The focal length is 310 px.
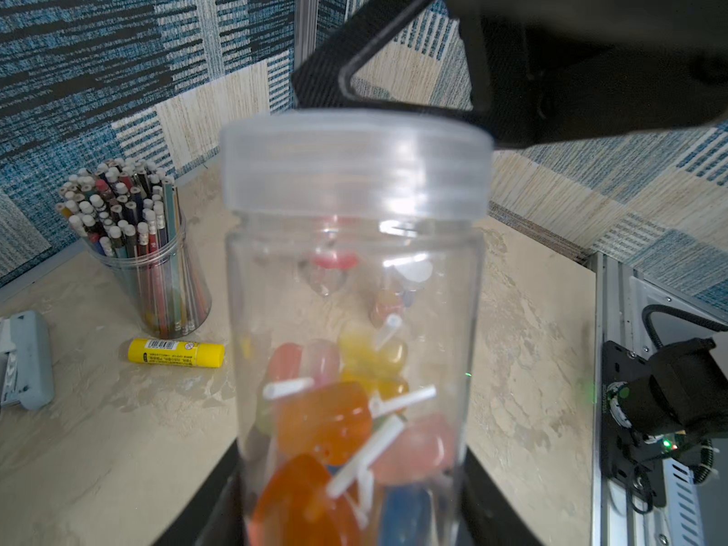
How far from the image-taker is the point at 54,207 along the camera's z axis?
385 mm

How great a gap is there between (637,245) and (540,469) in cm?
45.4

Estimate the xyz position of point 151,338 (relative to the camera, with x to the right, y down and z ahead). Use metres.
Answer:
(-0.253, 0.072, 0.357)

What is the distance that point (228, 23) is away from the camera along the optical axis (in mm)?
484

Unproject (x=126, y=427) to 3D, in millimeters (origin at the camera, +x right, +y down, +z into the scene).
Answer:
(-241, 147, 305)

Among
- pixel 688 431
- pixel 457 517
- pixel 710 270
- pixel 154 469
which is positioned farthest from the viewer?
pixel 710 270

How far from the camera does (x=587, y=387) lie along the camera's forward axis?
1.483 feet

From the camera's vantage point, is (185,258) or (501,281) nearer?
(185,258)

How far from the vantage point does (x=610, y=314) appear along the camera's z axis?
54.0cm

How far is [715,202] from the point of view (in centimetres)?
49.6

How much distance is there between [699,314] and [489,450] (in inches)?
20.20

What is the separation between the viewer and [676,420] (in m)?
0.362

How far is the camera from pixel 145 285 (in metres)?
0.278

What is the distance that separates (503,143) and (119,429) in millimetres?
402

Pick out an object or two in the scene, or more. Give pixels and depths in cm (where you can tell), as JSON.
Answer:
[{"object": "yellow glue stick", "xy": [175, 352], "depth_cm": 33.1}, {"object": "clear jar", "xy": [355, 331]}, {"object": "candies", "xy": [322, 421]}, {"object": "blue stapler", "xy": [14, 363], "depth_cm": 28.9}]

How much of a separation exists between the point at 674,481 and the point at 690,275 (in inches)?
14.21

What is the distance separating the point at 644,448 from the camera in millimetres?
402

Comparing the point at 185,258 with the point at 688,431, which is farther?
the point at 688,431
